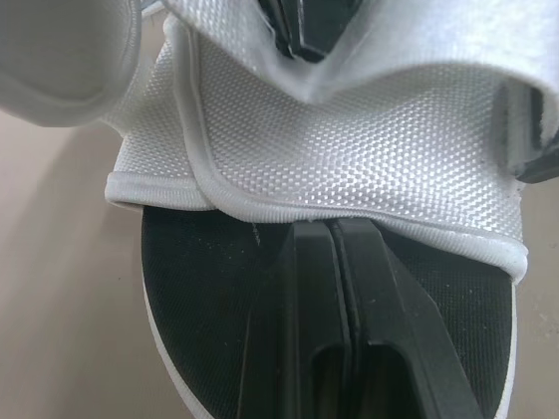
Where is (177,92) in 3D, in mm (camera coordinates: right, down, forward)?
(-27, -31, 103)

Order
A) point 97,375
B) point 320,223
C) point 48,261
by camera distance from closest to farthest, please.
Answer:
point 320,223 < point 97,375 < point 48,261

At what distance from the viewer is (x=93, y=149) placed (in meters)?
0.170

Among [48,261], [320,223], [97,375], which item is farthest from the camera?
[48,261]

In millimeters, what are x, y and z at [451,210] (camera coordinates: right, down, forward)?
(40, 0, 88)

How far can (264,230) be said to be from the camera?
96 millimetres

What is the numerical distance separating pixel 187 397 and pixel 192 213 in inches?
1.81

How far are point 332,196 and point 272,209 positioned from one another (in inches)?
0.56

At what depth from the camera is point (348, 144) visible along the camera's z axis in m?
0.093

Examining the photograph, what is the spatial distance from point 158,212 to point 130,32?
47 millimetres

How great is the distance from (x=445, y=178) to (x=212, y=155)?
5.6cm

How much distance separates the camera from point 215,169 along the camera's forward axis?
96mm

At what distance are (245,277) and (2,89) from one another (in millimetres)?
65

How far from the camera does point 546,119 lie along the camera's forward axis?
79mm

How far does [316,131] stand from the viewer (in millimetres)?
94

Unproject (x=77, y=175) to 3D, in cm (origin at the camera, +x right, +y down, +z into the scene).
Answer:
(-8.3, -1.4, 16.2)

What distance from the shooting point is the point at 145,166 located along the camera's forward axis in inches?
4.21

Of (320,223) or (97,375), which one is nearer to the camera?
(320,223)

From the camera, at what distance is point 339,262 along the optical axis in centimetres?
6.8

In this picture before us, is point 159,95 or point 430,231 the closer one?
point 430,231

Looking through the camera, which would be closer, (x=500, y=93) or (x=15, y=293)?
(x=500, y=93)

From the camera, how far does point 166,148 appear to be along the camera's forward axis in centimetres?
10.5

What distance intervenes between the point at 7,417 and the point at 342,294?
10.4 cm
